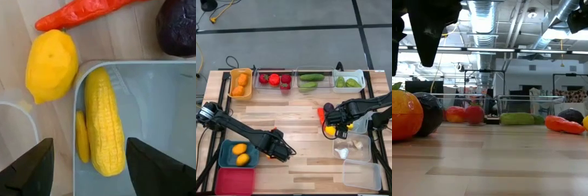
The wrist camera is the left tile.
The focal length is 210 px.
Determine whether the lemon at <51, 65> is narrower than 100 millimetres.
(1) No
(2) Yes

2

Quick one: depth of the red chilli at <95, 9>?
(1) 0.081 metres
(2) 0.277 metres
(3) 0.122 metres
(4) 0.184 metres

4

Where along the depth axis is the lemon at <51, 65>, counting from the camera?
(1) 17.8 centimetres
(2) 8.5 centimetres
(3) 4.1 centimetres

1

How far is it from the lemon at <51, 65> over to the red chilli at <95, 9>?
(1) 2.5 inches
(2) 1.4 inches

1

